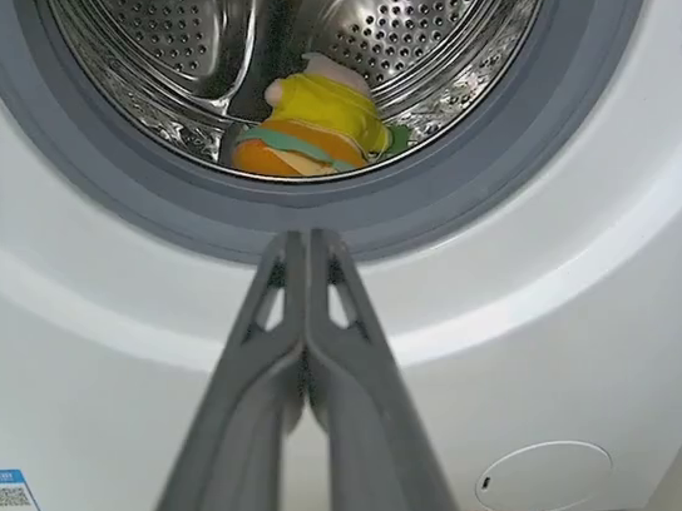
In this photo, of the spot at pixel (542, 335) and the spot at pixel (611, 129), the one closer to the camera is the spot at pixel (611, 129).
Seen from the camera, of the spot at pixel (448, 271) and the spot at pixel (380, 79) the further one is the spot at pixel (380, 79).
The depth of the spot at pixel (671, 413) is 485 millimeters.
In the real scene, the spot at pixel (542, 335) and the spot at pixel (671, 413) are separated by 156 millimeters, point to point.
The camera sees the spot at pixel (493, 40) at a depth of 645 millimeters.
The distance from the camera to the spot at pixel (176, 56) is 673 millimeters.
